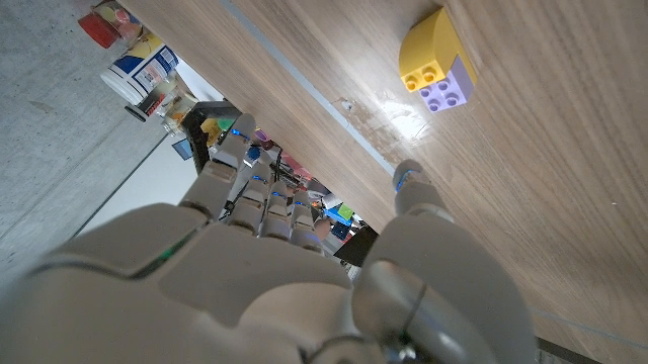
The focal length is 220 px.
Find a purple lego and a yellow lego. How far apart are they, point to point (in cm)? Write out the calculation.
Purple lego: pixel (447, 94), depth: about 18.1 cm
Yellow lego: pixel (430, 47), depth: about 15.9 cm
Offset across the image: about 3.3 cm
Depth offset = 18.1 - 15.9 = 2.2 cm
Straight-line distance = sqrt(offset across the image^2 + depth offset^2) = sqrt(3.3^2 + 2.2^2) = 4.0 cm
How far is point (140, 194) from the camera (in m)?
1.895
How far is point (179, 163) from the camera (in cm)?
202.6
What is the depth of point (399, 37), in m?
0.202
